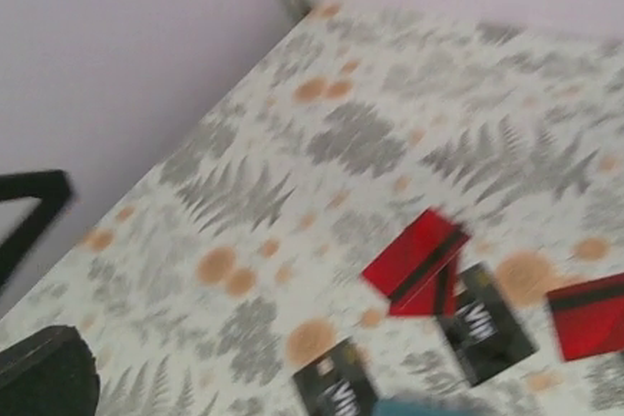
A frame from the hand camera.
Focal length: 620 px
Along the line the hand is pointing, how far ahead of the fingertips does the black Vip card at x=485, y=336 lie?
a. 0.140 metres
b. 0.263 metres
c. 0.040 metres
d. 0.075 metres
b
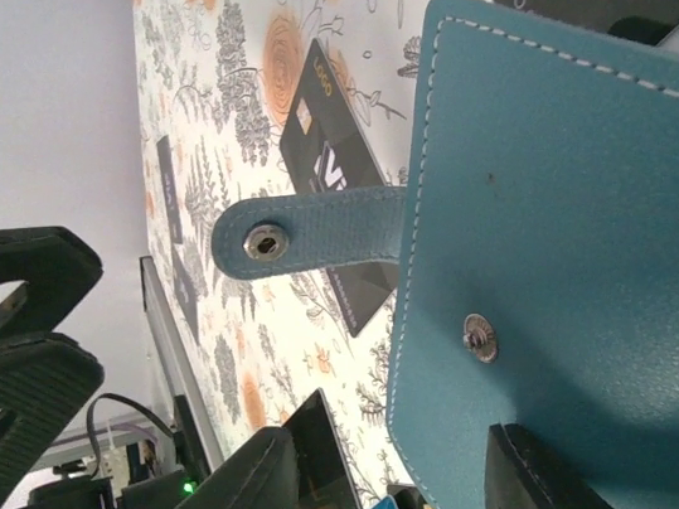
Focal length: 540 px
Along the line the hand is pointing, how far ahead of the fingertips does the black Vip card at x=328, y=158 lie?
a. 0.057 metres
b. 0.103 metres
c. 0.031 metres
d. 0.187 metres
b
